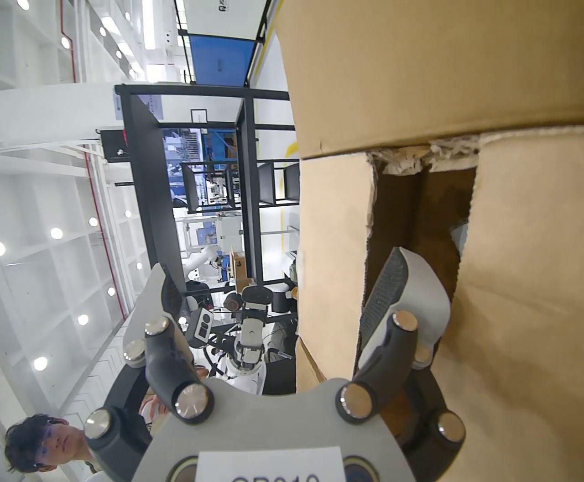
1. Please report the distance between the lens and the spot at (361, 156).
approximately 12.6 centimeters
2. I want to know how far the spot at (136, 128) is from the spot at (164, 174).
approximately 25.2 centimeters
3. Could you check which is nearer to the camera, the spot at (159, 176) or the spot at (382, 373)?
the spot at (382, 373)
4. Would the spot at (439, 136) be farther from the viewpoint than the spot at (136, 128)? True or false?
false
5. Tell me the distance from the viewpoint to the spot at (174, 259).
approximately 84.4 centimeters
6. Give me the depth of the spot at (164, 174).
approximately 84.5 centimeters
